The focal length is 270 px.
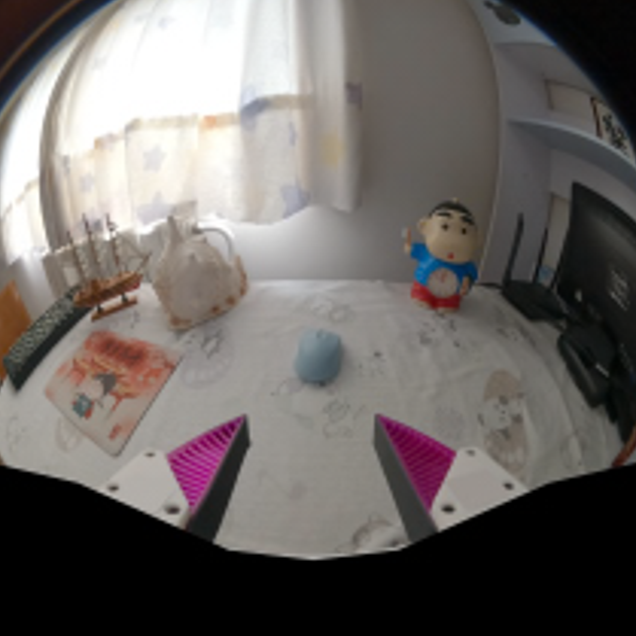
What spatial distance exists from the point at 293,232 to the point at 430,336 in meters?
0.508

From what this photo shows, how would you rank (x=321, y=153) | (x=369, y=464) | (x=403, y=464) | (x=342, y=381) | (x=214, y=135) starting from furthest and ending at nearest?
1. (x=321, y=153)
2. (x=214, y=135)
3. (x=342, y=381)
4. (x=369, y=464)
5. (x=403, y=464)

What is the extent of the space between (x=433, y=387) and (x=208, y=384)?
0.322 meters

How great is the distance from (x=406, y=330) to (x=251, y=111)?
57.6cm

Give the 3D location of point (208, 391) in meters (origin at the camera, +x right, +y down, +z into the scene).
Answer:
(-0.150, 0.100, 0.335)

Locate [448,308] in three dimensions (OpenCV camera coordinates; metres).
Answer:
(0.273, -0.019, 0.509)

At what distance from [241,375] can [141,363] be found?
0.583ft

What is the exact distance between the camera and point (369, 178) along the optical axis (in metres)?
0.666

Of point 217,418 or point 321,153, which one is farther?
point 321,153

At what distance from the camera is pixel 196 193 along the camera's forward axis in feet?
2.038

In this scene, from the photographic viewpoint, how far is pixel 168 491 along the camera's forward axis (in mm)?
68

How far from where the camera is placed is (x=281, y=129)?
1.591 ft

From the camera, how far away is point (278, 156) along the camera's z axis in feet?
1.708

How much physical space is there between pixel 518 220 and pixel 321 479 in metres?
0.652

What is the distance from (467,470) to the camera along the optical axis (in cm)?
8.1

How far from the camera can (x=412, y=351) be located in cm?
41.6

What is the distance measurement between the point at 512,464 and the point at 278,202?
2.213 ft

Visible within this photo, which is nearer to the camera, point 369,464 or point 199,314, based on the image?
point 369,464

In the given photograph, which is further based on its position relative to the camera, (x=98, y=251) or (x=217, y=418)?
(x=98, y=251)

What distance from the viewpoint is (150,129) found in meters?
0.472

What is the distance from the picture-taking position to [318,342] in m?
0.379

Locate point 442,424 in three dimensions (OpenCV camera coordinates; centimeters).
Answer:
(16.5, 14.0, 30.3)

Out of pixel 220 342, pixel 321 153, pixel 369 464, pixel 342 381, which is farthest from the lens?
pixel 321 153
